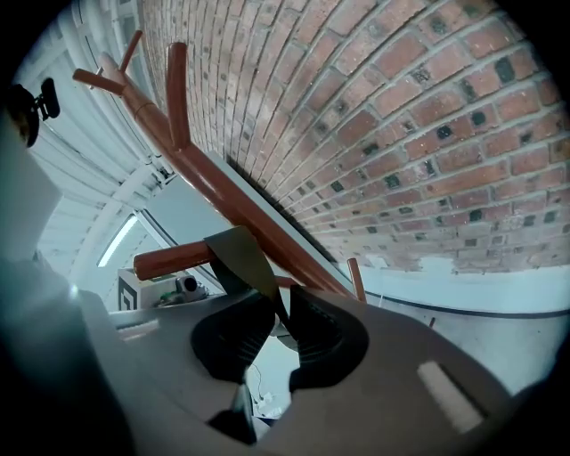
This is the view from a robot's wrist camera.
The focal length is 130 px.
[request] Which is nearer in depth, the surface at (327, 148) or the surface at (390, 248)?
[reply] surface at (327, 148)
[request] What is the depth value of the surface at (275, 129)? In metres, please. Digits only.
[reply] 0.407
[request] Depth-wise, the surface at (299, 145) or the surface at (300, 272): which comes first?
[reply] surface at (300, 272)
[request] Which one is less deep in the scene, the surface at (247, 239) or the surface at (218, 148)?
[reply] surface at (247, 239)
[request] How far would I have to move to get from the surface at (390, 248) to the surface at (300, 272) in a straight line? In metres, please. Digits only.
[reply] 0.572
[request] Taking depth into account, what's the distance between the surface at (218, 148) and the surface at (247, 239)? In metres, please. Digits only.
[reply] 0.902
